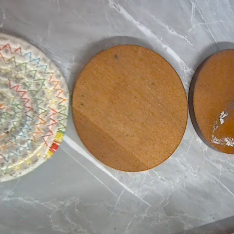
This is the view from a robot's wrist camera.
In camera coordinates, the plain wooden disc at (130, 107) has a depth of 23.5 centimetres.
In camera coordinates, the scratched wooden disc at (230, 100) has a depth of 25.9 centimetres.
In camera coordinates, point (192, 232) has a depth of 25.6 centimetres.
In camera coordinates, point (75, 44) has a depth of 23.9 centimetres.
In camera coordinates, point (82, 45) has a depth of 24.0 centimetres.
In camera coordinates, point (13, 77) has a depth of 22.2 centimetres.
